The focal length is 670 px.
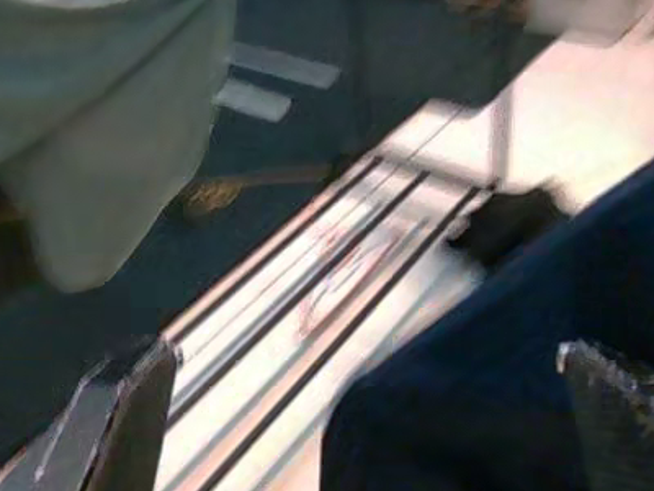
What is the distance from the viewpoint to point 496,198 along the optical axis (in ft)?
3.75

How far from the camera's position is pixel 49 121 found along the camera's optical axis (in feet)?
1.40

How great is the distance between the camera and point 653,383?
0.303 feet

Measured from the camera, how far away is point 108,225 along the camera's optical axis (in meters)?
0.49

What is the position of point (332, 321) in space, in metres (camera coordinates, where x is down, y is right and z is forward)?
(0.127, 0.009, 1.113)

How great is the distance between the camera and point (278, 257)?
1.21 meters

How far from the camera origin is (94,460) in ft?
0.25

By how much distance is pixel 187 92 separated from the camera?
0.45 metres

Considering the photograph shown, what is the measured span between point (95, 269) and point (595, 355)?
46.4 centimetres

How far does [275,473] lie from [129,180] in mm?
578

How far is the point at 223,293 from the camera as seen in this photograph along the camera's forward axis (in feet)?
3.78

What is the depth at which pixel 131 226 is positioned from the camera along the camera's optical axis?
496mm

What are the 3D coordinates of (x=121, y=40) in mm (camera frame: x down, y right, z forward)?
(-127, -127, 403)

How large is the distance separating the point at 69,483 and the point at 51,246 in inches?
18.25

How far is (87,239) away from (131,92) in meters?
0.12

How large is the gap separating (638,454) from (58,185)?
17.86 inches

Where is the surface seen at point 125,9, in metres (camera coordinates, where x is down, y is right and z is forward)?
(-0.141, -0.121, 0.389)
